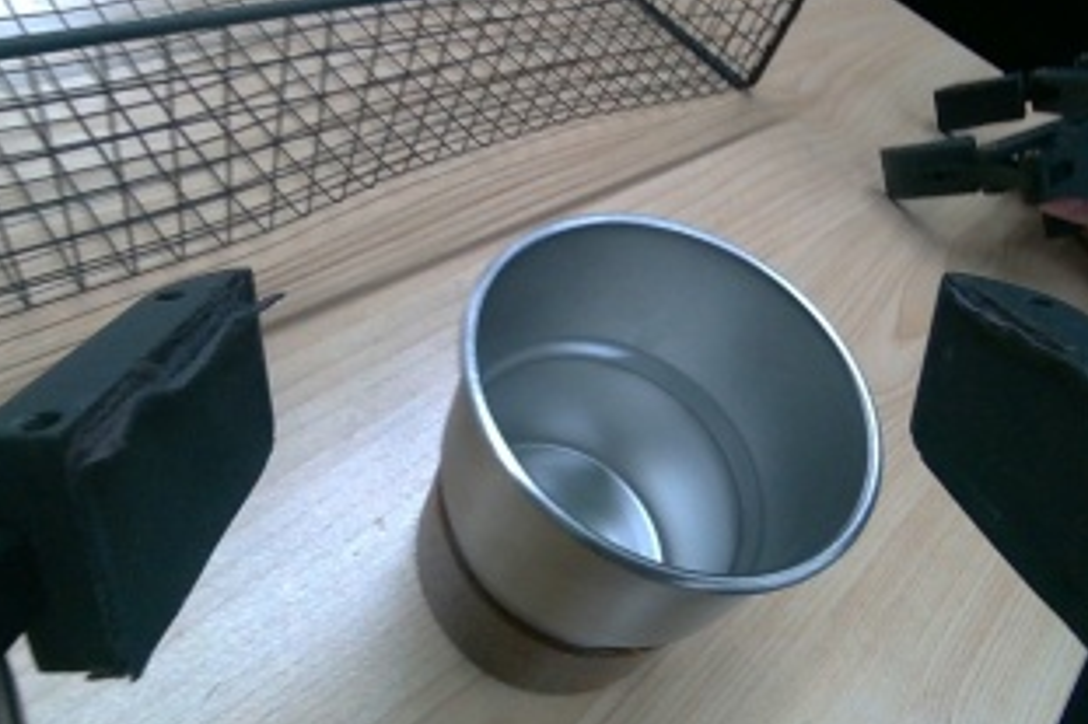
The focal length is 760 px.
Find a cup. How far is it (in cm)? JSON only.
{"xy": [662, 438], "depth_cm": 19.6}
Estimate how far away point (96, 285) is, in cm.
20.9
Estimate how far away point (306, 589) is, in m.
0.177
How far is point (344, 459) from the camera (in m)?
0.199
